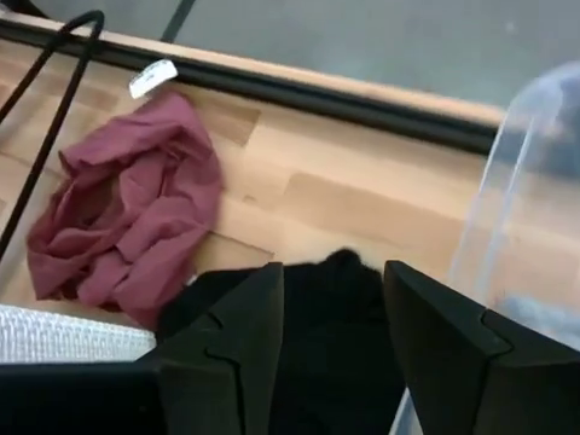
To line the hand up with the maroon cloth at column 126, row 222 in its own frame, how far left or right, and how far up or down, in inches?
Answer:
6.5 inches to the left; 2.6 inches down
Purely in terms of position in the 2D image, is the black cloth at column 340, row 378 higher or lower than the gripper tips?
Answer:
lower
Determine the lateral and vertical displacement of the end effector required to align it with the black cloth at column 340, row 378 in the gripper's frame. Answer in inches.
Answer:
0.6 inches to the right; 6.1 inches down
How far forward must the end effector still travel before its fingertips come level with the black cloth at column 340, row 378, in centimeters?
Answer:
12.9 centimeters
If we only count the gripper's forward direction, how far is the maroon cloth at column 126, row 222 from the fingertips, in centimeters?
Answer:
21.7 centimeters
